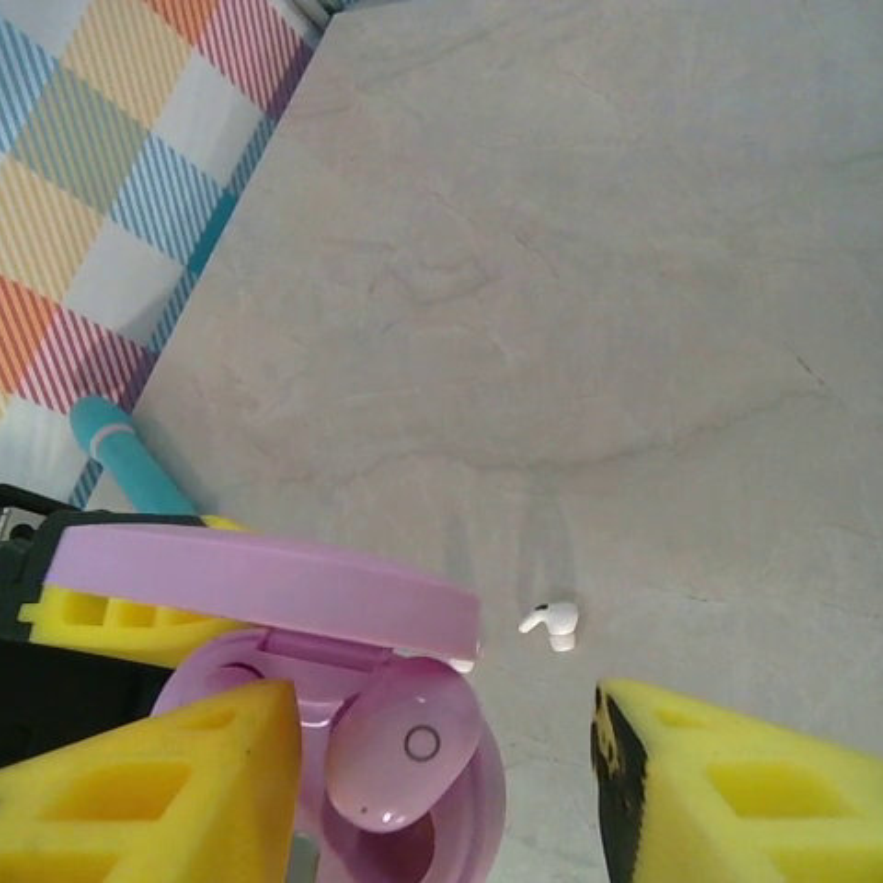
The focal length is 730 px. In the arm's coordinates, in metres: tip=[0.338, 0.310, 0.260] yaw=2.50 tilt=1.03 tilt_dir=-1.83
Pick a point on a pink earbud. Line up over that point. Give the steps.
Pink earbud: at (407, 745)
Where the gripper would land: (444, 716)
Error right in the picture ≈ -0.005 m
Error up in the picture ≈ -0.004 m
Picture right, in the arm's axes = (cos(yaw), sin(yaw)) = (cos(2.50), sin(2.50)) = (-0.801, 0.598)
Picture up, in the arm's axes = (-sin(yaw), cos(yaw)) = (-0.598, -0.801)
Move = error right × picture right + error up × picture up = -0.005 × (-0.801, 0.598) + (-0.004) × (-0.598, -0.801) = (0.006, 0.000) m
New position = tip + move = (0.338, 0.310) + (0.006, 0.000) = (0.344, 0.310) m
Length of the move = √(0.006² + 0.000²) = 0.006 m
Lined up already (within 0.02 m)? 0.006 < 0.02, so yes
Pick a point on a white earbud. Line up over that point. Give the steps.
White earbud: at (550, 624)
Where the gripper would land: (444, 716)
Error right in the picture ≈ -0.087 m (as if seen from straight overhead; perspective puts the point's pixel right of the landing spot)
Error up in the picture ≈ 0.066 m
Picture right, in the arm's axes = (cos(yaw), sin(yaw)) = (cos(2.50), sin(2.50)) = (-0.801, 0.598)
Picture up, in the arm's axes = (-sin(yaw), cos(yaw)) = (-0.598, -0.801)
Move = error right × picture right + error up × picture up = -0.087 × (-0.801, 0.598) + 0.066 × (-0.598, -0.801) = (0.030, -0.105) m
New position = tip + move = (0.338, 0.310) + (0.030, -0.105) = (0.368, 0.205) m
Length of the move = √(0.030² + (-0.105)²) = 0.109 m
Lined up already (within 0.02 m)? 0.109 ≥ 0.02, so no
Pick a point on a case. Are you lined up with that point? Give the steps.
Case: at (241, 580)
Where the gripper would land: (444, 716)
Error right in the picture ≈ -0.006 m
Error up in the picture ≈ 0.012 m
Picture right, in the arm's axes = (cos(yaw), sin(yaw)) = (cos(2.50), sin(2.50)) = (-0.801, 0.598)
Picture up, in the arm's axes = (-sin(yaw), cos(yaw)) = (-0.598, -0.801)
Move = error right × picture right + error up × picture up = -0.006 × (-0.801, 0.598) + 0.012 × (-0.598, -0.801) = (-0.002, -0.013) m
New position = tip + move = (0.338, 0.310) + (-0.002, -0.013) = (0.336, 0.297) m
Length of the move = √((-0.002)² + (-0.013)²) = 0.013 m
Lined up (within 0.02 m)? 0.013 < 0.02, so yes
